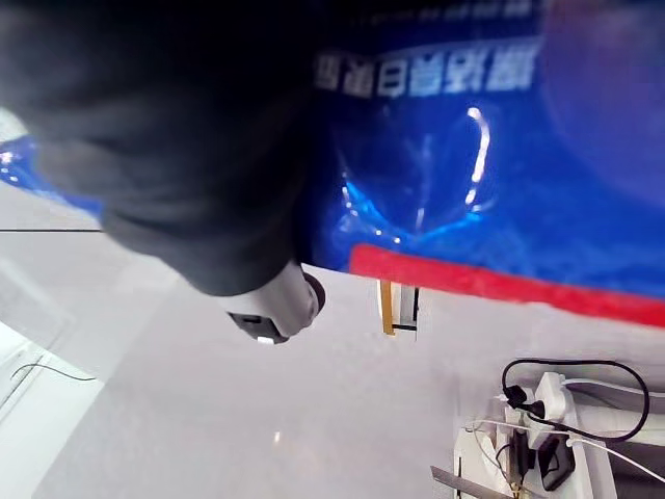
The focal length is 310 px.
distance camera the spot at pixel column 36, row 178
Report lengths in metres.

0.102 meters.

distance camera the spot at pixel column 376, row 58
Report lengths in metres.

0.060 meters.

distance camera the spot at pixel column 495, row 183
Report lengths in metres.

0.066 meters.

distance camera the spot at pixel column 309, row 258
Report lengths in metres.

0.091 meters.

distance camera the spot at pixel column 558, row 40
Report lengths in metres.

0.051 meters.

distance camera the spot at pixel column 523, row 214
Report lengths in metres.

0.067 meters.

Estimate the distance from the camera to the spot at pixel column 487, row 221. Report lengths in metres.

0.070 meters.

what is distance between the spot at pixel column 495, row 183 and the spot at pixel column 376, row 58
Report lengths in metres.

0.035 meters.

